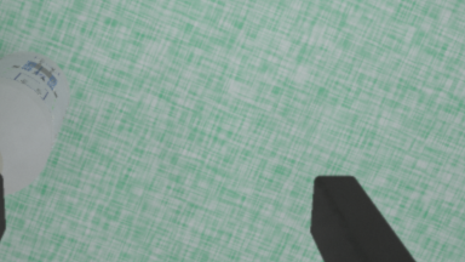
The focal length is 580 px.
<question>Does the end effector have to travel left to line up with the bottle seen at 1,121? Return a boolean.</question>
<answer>true</answer>
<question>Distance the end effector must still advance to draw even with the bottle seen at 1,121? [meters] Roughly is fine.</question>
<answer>0.13</answer>
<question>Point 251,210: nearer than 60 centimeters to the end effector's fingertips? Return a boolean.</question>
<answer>true</answer>
